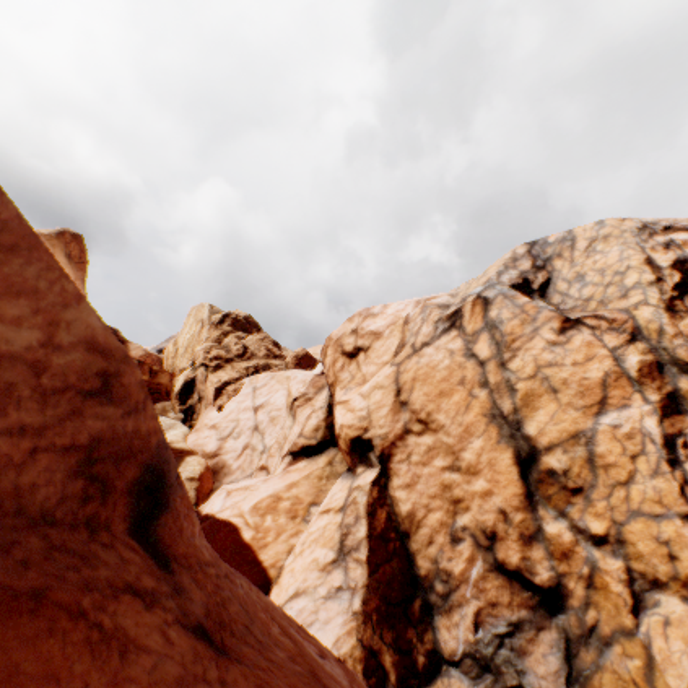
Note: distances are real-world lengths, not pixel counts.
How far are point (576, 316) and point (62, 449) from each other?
1866 cm

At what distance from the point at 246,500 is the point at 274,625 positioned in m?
21.1

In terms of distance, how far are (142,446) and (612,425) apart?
16.2 metres

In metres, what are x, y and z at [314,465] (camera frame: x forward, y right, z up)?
(25.15, -1.35, -6.04)

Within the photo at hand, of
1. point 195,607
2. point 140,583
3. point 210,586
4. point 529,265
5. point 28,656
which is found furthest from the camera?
point 529,265

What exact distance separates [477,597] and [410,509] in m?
3.78

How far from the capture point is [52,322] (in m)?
2.23

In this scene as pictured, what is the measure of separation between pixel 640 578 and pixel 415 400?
961cm

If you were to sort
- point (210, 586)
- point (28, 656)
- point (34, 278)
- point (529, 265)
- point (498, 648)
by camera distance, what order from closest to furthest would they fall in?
point (28, 656), point (34, 278), point (210, 586), point (498, 648), point (529, 265)

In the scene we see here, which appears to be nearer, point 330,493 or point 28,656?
point 28,656

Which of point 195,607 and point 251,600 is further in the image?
point 251,600

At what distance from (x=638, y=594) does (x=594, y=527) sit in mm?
2093

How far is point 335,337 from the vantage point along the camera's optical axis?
2605 cm

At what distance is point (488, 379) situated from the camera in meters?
18.6

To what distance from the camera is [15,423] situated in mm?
2076

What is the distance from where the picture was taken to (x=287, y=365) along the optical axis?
49918 mm

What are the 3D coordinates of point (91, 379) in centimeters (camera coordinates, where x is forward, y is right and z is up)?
(234, -109, -17)

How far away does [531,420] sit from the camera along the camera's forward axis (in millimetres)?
17134

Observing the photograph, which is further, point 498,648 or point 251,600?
point 498,648

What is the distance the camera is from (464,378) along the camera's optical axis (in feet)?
63.1

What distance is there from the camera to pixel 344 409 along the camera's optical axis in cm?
2240

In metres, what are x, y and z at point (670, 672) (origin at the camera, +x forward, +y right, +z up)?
(12.53, 8.66, -8.71)

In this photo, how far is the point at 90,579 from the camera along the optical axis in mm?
2135
